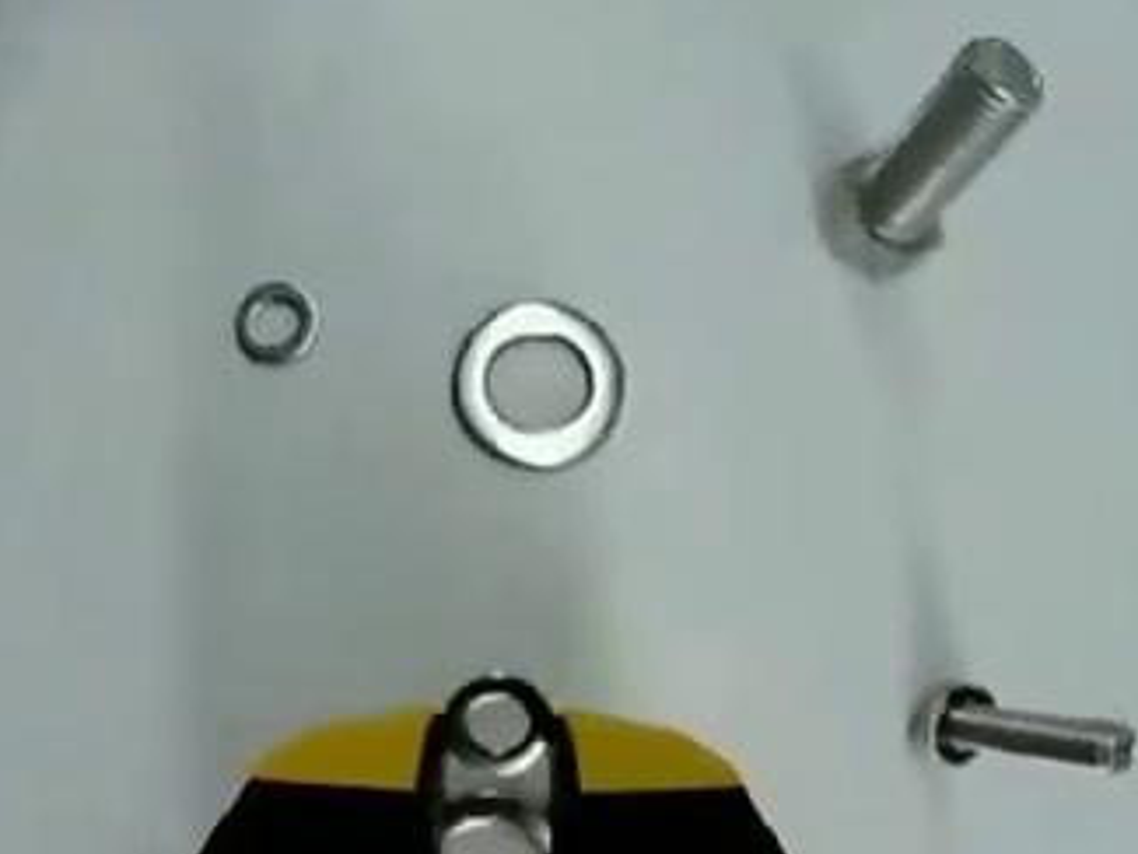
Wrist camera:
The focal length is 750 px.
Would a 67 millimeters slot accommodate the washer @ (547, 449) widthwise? Yes
